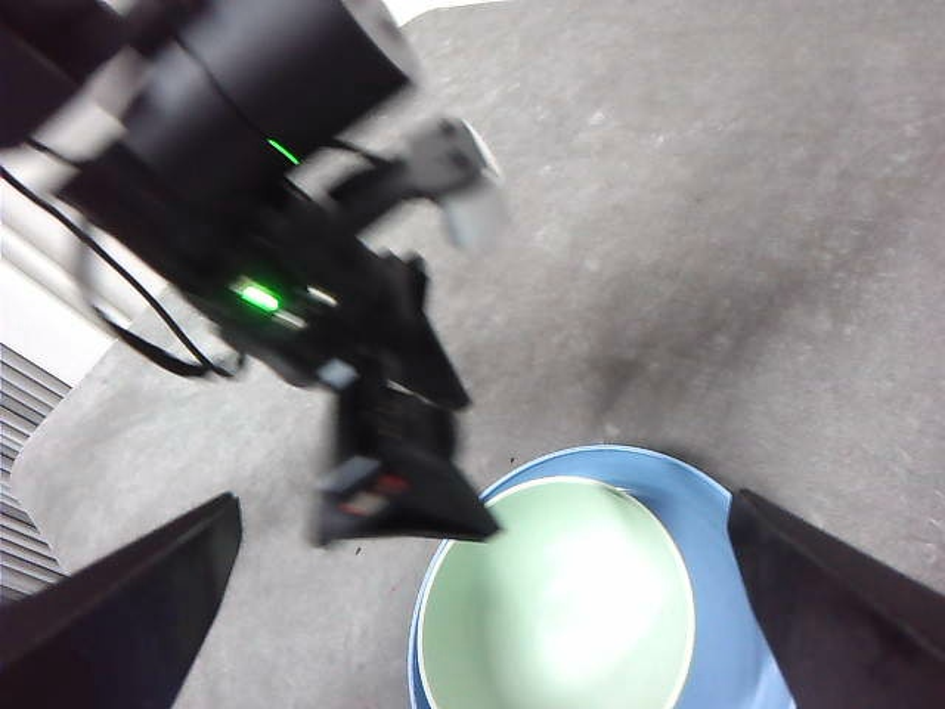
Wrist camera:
1. How far to the left or right of where the gripper is pointing is the bowl @ (554,598)?
About 0.038 m to the right.
2. How far to the left or right of where the gripper is pointing is the plate @ (716,495)?
About 0.119 m to the right.
3. Looking down the gripper's axis, how far ahead of the tips is the plate @ (716,495)?
0.189 m or so.
4. What's the remaining forward stroke to the bowl @ (554,598)?
0.188 m ahead.
